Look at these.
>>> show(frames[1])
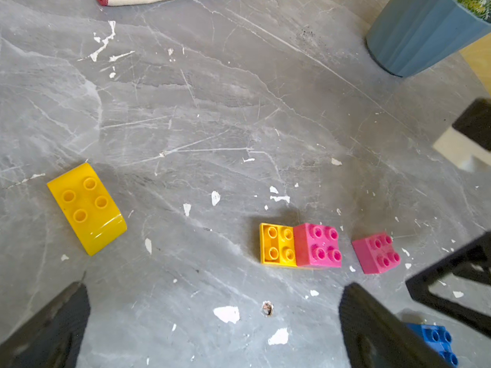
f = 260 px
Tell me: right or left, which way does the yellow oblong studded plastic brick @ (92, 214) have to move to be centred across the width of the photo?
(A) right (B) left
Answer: A
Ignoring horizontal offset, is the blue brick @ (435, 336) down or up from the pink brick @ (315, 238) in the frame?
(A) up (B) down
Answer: B
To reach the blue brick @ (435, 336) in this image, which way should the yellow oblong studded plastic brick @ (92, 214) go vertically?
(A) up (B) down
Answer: B
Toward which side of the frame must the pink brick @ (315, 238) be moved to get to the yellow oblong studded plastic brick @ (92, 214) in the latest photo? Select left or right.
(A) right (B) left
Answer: B
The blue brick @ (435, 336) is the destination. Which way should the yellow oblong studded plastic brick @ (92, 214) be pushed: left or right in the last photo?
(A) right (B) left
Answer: A
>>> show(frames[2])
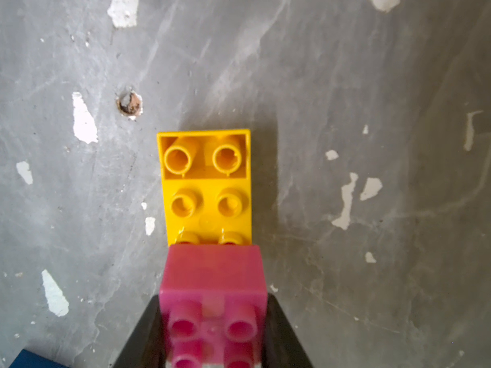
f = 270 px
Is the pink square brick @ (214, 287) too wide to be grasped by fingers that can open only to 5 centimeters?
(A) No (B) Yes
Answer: A
